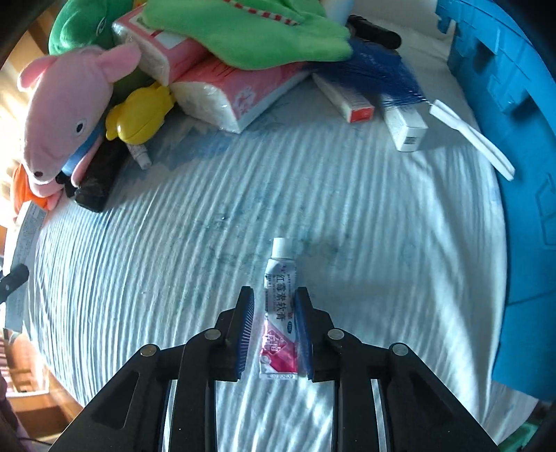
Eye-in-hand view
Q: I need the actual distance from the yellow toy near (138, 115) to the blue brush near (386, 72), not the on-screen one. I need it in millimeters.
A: approx 218 millimeters
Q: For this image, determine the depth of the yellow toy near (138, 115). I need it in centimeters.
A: It's roughly 13.5 centimeters from the lens.
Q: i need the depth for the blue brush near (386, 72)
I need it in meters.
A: 0.126 meters from the camera.
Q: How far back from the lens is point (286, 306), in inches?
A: Roughly 4.6 inches.
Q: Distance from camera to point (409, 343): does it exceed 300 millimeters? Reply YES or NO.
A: NO
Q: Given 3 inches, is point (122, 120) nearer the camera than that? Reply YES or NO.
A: NO
